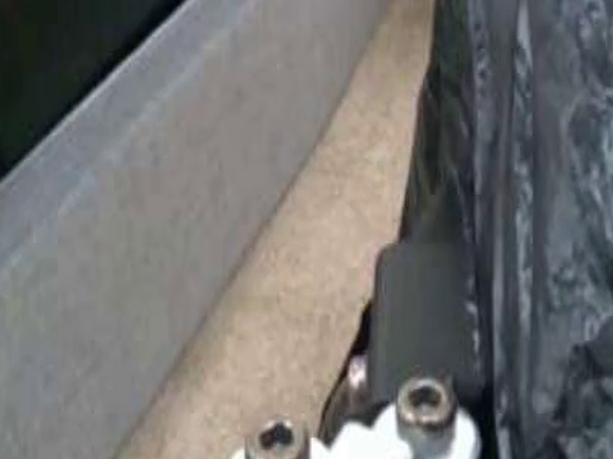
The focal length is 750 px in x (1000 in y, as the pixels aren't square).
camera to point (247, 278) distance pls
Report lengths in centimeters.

69.7 centimeters.

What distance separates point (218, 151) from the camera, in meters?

0.632 meters.

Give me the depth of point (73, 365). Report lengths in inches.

20.3 inches.

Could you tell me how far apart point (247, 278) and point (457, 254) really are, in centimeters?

59.0 centimeters.

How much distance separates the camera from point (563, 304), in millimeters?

90 millimeters.

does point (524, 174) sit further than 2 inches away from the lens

Yes.

